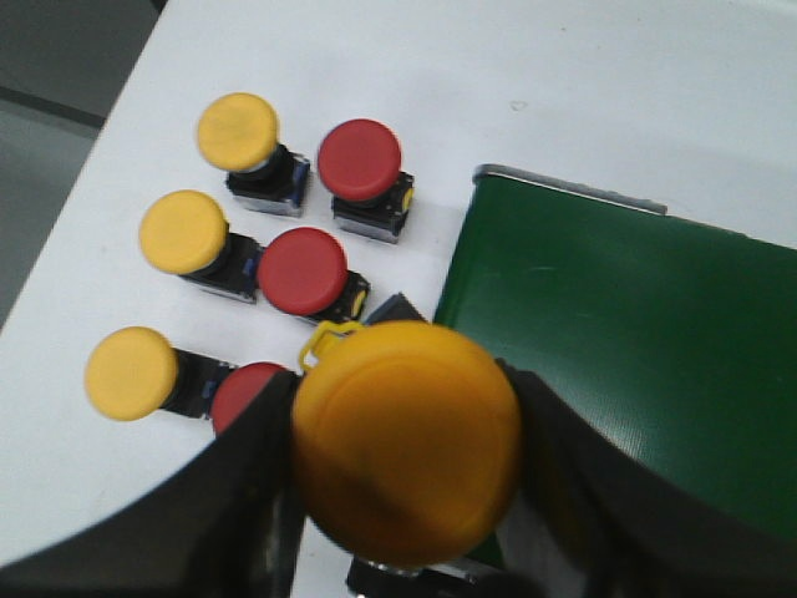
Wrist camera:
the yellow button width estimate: 3.8cm
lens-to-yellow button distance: 10.0cm
